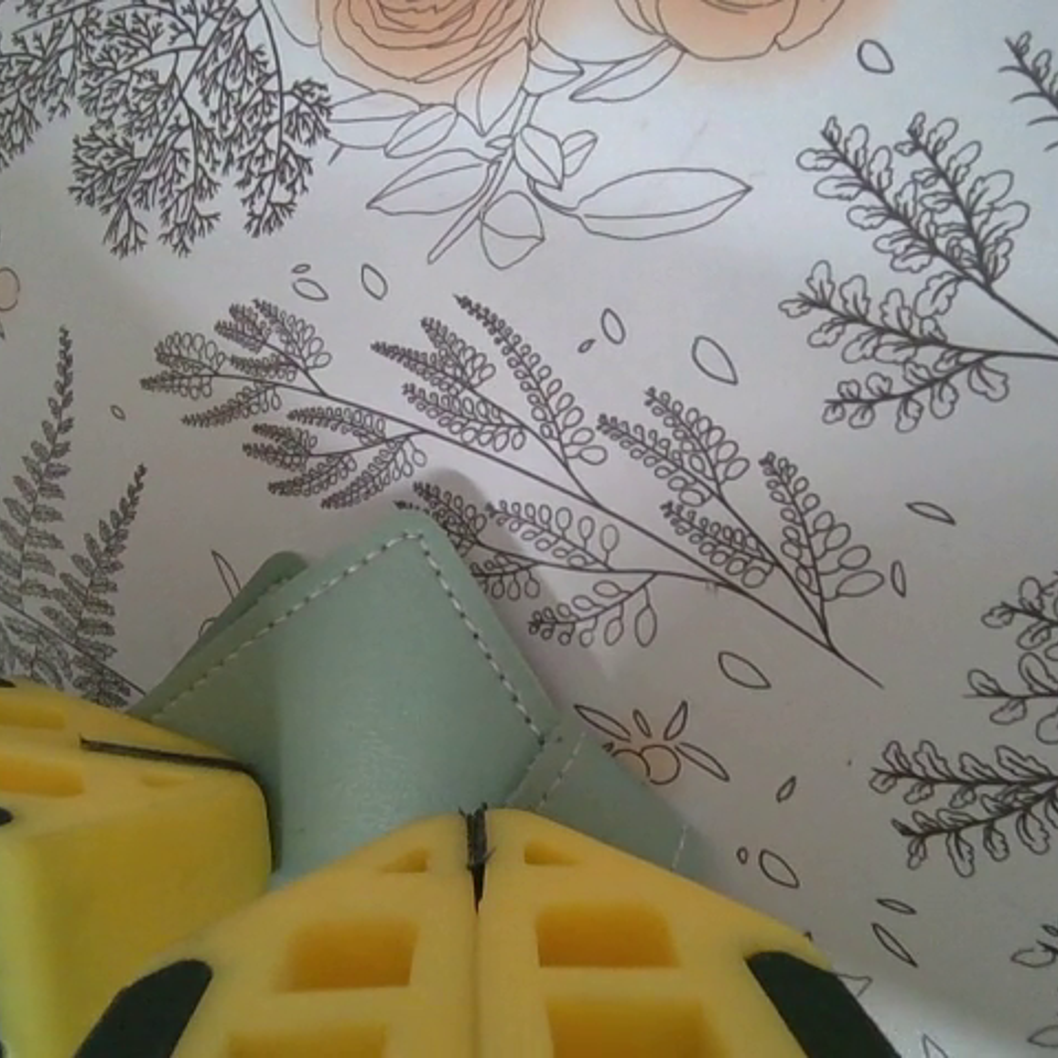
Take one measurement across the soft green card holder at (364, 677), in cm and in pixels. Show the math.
Actual size ≈ 4.2 cm
Edge pixels: (284, 879), (532, 673)
Size in pixels = √((532 - 284)² + (879 - 673)²) = 322 px
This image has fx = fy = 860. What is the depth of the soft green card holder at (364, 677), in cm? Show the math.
Distance = focal length · actual size / size in pixels = 860 · 4.2 / 322 = 11.2 cm
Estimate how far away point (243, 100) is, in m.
0.127
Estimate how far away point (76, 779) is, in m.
0.093
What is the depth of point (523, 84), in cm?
11.1
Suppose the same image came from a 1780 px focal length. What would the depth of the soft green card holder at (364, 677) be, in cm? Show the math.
Distance = focal length · actual size / size in pixels = 1780 · 4.2 / 322 = 23.2 cm
